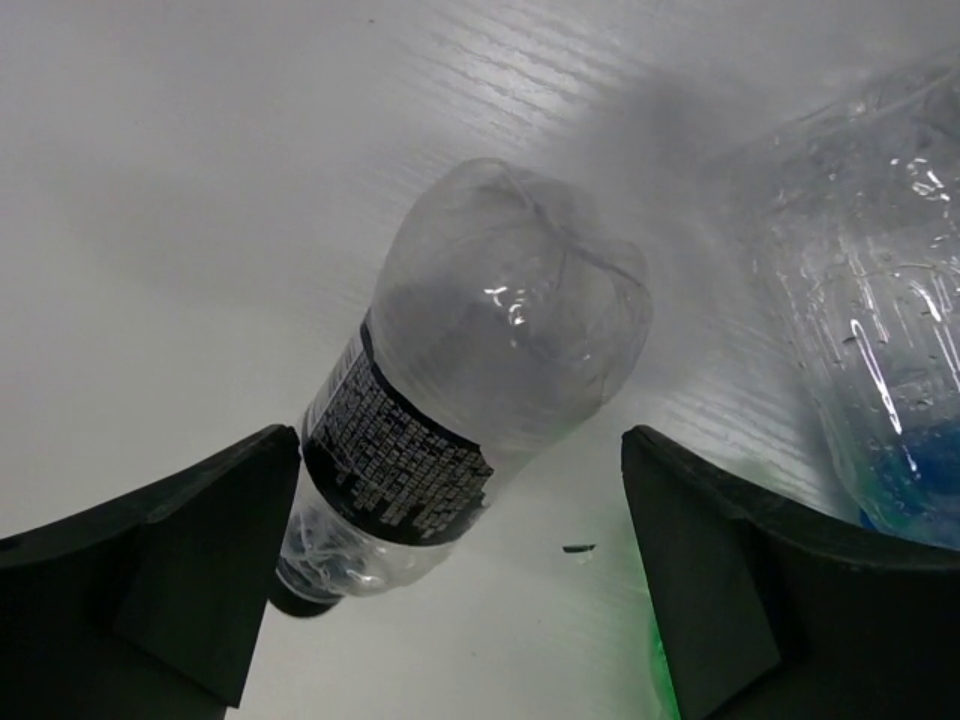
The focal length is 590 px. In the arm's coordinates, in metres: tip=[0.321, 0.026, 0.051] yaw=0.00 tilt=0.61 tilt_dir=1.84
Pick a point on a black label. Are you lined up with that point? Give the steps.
Black label: at (396, 456)
Where the gripper would land if lowered straight down: (461, 432)
Error right in the picture ≈ -0.010 m
Error up in the picture ≈ 0.002 m
Picture right, in the arm's axes = (cos(yaw), sin(yaw)) = (cos(0.00), sin(0.00)) = (1.000, 0.000)
Picture up, in the arm's axes = (-sin(yaw), cos(yaw)) = (0.000, 1.000)
Move = error right × picture right + error up × picture up = -0.010 × (1.000, 0.000) + 0.002 × (0.000, 1.000) = (-0.010, 0.002) m
Target = tip + move = (0.321, 0.026) + (-0.010, 0.002) = (0.311, 0.028) m
Distance to move = √((-0.010)² + 0.002²) = 0.010 m
Lined up (within 0.02 m)? 0.010 < 0.02, so yes
